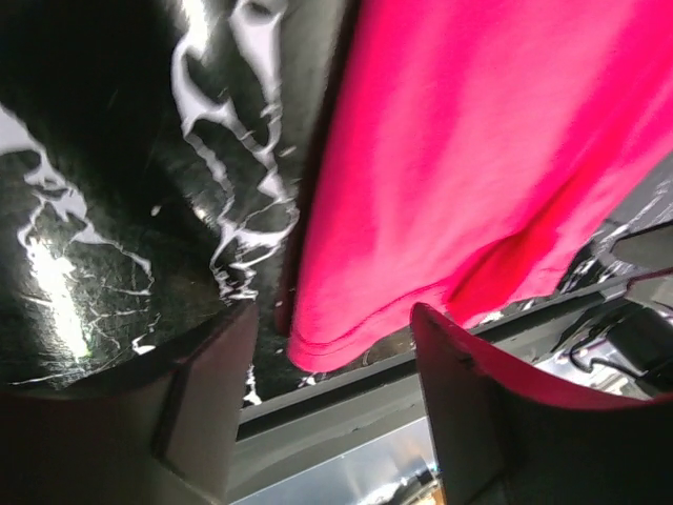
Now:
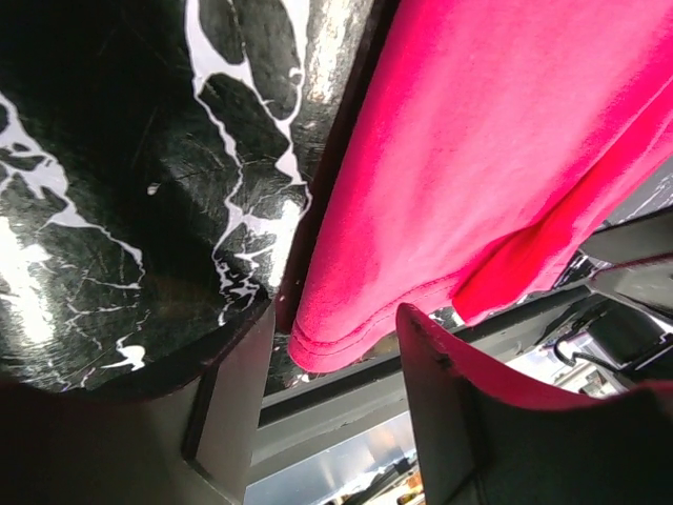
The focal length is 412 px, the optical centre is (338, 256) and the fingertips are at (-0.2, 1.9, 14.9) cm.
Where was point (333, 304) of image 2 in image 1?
[324, 308]
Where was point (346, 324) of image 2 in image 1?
[338, 327]
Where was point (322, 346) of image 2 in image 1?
[317, 347]
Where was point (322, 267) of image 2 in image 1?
[310, 274]
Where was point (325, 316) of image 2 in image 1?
[317, 319]
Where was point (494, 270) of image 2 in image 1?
[485, 276]
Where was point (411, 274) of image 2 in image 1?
[401, 280]
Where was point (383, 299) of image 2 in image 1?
[375, 304]
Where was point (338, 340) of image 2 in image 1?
[331, 341]
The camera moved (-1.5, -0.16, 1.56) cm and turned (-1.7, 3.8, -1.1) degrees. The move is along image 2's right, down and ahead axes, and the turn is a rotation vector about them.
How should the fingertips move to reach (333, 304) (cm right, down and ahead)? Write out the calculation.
In image 1: (324, 308)
Lens distortion: small
Corrected for the turn = (324, 308) rotated by (1.7, -3.8, 1.1) degrees = (296, 295)
Disparity in x = 296 − 333 = -37 px
Pixels from centre = 296 − 338 = -42 px
Depth = (focal length × move right − pixels from centre × move ahead) / disparity = (412 × (-1.5) − (-42) × 1.56) / (-37) = (-618 − (-65.52)) / (-37) = -552.48 / (-37) = 14.9 cm
Right of the camera = (x − centre x) × depth / focal length = (333 − 338) × 14.9 / 412 = -0.2 cm
Down from the camera = (y − centre y) × depth / focal length = (304 − 256) × 14.9 / 412 = 1.7 cm
Offset = (right, down, depth) − fingertips = (-0.2, 1.7, 14.9) − (-0.2, 1.9, 14.9) = (0.0, -0.2, 0.0) cm
Would closing now pinch that exact spot? yes
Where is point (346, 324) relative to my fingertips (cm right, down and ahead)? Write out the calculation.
In image 1: (338, 327)
Lens distortion: small
Corrected for the turn = (338, 327) rotated by (1.7, -3.8, 1.1) degrees = (309, 314)
Disparity in x = 309 − 346 = -37 px
Pixels from centre = 309 − 338 = -29 px
Depth = (focal length × move right − pixels from centre × move ahead) / disparity = (412 × (-1.5) − (-29) × 1.56) / (-37) = (-618 − (-45.24)) / (-37) = -572.76 / (-37) = 15.5 cm
Right of the camera = (x − centre x) × depth / focal length = (346 − 338) × 15.5 / 412 = 0.3 cm
Down from the camera = (y − centre y) × depth / focal length = (324 − 256) × 15.5 / 412 = 2.6 cm
Offset = (right, down, depth) − fingertips = (0.3, 2.6, 15.5) − (-0.2, 1.9, 14.9) = (0.5, 0.7, 0.6) cm
Would closing now pinch that exact spot? yes
